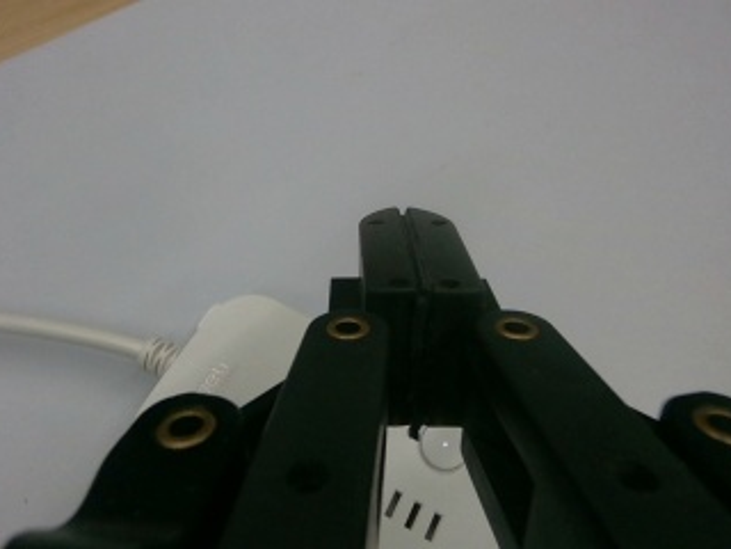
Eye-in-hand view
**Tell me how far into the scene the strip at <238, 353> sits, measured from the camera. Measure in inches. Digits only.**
6.5

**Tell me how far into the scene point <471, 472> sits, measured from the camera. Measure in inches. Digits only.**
3.3

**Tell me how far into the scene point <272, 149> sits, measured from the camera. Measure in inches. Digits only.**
9.9

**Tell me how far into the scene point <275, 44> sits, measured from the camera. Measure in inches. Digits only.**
11.5

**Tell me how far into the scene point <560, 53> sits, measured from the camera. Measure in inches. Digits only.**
11.8

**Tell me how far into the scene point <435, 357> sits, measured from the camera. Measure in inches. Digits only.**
3.4

